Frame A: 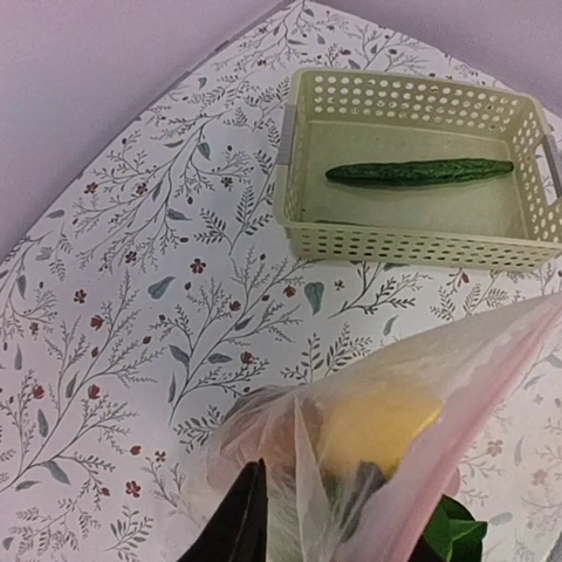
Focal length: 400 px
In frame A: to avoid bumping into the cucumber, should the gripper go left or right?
left
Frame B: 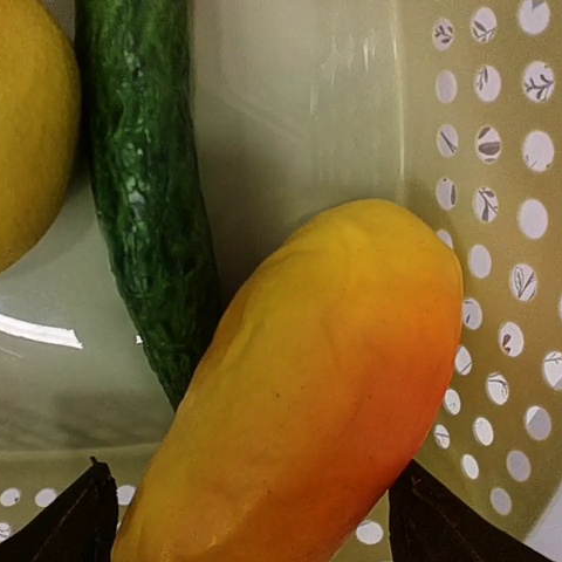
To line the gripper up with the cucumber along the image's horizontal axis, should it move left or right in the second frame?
left
